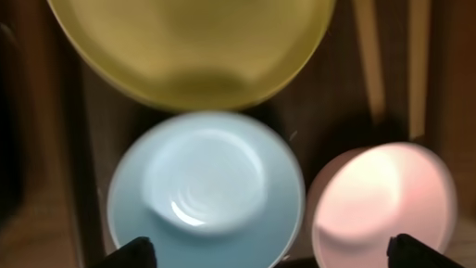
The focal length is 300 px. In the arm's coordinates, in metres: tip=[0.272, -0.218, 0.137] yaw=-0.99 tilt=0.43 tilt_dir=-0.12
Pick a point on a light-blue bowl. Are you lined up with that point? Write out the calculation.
Light-blue bowl: at (206, 190)
Where the gripper would land: (216, 167)
Error right in the image ≈ -0.007 m
Error up in the image ≈ -0.017 m
Image right, in the arm's axes = (cos(yaw), sin(yaw)) = (cos(-0.99), sin(-0.99)) = (0.549, -0.836)
Image up, in the arm's axes = (-sin(yaw), cos(yaw)) = (0.836, 0.549)
Move = error right · image right + error up · image up = -0.007 · (0.549, -0.836) + (-0.017) · (0.836, 0.549) = (-0.018, -0.003) m
Target = tip + move = (0.272, -0.218) + (-0.018, -0.003) = (0.254, -0.221) m
Distance to move = √((-0.018)² + (-0.003)²) = 0.018 m
Lined up (within 0.02 m)? 0.018 < 0.02, so yes
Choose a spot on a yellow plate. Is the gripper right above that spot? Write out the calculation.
Yellow plate: at (200, 43)
Where the gripper would land: (216, 167)
Error right in the image ≈ -0.010 m
Error up in the image ≈ 0.090 m
Image right, in the arm's axes = (cos(yaw), sin(yaw)) = (cos(-0.99), sin(-0.99)) = (0.549, -0.836)
Image up, in the arm's axes = (-sin(yaw), cos(yaw)) = (0.836, 0.549)
Move = error right · image right + error up · image up = -0.010 · (0.549, -0.836) + 0.090 · (0.836, 0.549) = (0.070, 0.058) m
Target = tip + move = (0.272, -0.218) + (0.070, 0.058) = (0.342, -0.160) m
Distance to move = √(0.070² + 0.058²) = 0.091 m
Lined up (within 0.02 m)? 0.091 ≥ 0.02, so no
